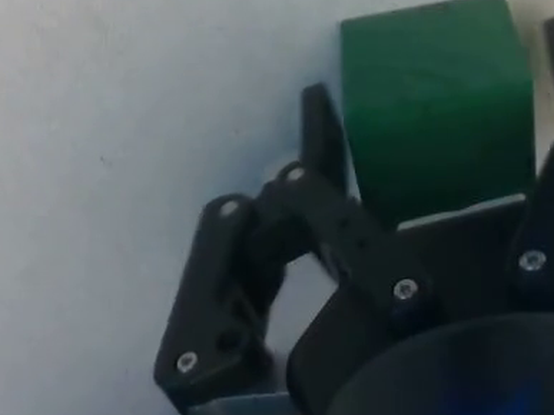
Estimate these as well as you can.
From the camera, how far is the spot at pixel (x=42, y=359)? Roughly 36.1 centimeters.
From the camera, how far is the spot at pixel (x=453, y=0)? Roughly 25.4 centimeters.
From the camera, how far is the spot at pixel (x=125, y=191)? Roughly 30.5 centimeters.
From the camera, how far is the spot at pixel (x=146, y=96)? Roughly 28.1 centimeters.
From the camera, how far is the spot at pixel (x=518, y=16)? Roughly 25.9 centimeters.
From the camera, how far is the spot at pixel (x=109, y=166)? Roughly 29.9 centimeters.
